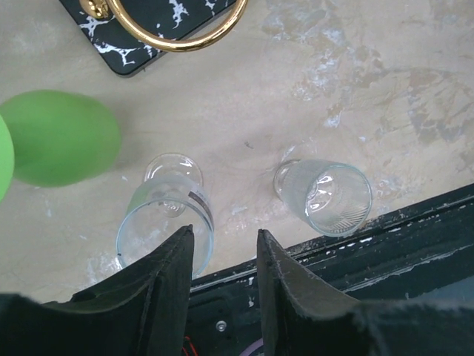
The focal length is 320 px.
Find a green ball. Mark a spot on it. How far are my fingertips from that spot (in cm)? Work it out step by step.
Where the fingertips would meet: pixel (225, 233), depth ~ 14.8 cm
Green ball: pixel (64, 130), depth ~ 22.2 cm
Forward = object depth - fingertip depth = 22.2 - 14.8 = 7.4 cm
Right of the fingertips ~ -11.8 cm
Down from the fingertips ~ -6.0 cm
Distance = sqrt(forward**2 + right**2 + down**2) = sqrt(7.4**2 + (-11.8)**2 + (-6.0)**2) = 15.2 cm
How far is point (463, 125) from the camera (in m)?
0.436
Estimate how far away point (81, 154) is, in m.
0.237
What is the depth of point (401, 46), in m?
0.401
